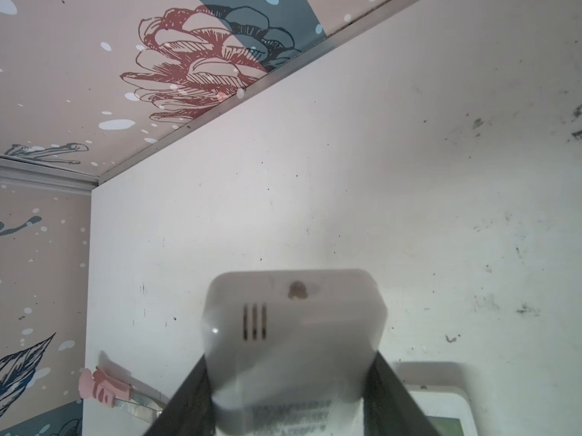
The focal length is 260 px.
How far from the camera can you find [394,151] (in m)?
0.22

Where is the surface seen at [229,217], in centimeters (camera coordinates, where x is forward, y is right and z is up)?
(32.8, -7.8, 0.1)

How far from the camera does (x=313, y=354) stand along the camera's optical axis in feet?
0.25

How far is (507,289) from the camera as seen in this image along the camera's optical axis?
173 millimetres

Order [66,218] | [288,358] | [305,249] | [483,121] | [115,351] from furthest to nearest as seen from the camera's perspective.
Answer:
[66,218], [115,351], [305,249], [483,121], [288,358]

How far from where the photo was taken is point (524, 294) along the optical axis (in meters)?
0.17

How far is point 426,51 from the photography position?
21.4 cm

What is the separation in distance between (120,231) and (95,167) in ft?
0.63

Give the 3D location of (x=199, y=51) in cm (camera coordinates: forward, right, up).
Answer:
(30.9, -11.0, 19.0)

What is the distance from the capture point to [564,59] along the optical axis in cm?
16.6

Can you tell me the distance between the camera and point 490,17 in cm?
19.1

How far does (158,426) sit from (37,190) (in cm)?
72.5

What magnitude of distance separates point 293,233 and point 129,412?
41.6cm

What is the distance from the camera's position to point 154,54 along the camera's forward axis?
311mm

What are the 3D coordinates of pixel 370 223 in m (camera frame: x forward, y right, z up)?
(0.228, 0.070, -0.004)

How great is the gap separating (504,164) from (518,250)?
56mm

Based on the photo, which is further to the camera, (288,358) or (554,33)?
(554,33)

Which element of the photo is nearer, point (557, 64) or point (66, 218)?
point (557, 64)

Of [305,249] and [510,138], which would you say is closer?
[510,138]

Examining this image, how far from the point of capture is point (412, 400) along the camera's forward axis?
7.0 cm

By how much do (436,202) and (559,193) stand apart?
69mm

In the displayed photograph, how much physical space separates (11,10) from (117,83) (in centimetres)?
10.6

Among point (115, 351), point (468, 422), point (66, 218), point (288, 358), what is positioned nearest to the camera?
point (288, 358)
